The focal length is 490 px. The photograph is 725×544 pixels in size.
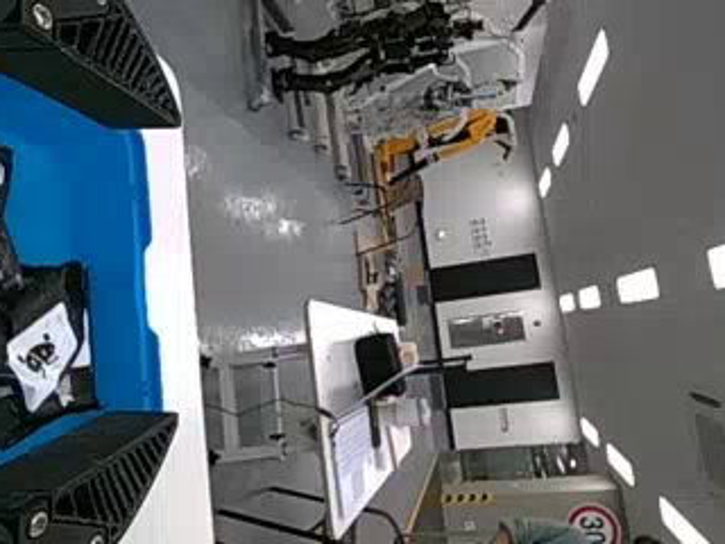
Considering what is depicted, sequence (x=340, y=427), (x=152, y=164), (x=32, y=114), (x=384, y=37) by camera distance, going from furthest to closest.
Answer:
(x=384, y=37), (x=340, y=427), (x=152, y=164), (x=32, y=114)

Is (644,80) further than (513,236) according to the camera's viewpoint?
No

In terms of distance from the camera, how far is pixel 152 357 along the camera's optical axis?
17.29 inches

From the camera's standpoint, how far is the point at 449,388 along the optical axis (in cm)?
835.9

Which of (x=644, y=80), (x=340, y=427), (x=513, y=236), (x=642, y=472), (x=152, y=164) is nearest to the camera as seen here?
(x=152, y=164)

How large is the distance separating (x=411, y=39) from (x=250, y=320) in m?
1.880

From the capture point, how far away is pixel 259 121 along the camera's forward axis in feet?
9.802

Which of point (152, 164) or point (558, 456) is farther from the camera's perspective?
point (558, 456)

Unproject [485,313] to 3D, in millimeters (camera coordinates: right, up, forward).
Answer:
(2055, -701, 8191)

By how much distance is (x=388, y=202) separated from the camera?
4.700 metres

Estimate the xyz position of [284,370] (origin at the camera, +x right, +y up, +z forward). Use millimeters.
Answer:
(-433, -546, 2715)

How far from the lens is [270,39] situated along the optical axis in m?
2.975

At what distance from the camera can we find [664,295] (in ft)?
14.240

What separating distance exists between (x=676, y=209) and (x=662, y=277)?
0.744 meters

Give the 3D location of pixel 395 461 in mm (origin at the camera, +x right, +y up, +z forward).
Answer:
(124, -718, 1857)

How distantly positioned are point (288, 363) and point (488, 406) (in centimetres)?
630.1

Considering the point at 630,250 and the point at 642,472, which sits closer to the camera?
the point at 630,250

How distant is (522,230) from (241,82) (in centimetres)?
614.2

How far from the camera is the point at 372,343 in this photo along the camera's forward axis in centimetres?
161.5

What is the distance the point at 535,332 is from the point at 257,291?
256.06 inches

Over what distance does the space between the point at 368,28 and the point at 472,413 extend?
6.965 meters

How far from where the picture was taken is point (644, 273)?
471.2 cm

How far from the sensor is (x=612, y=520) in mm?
4349
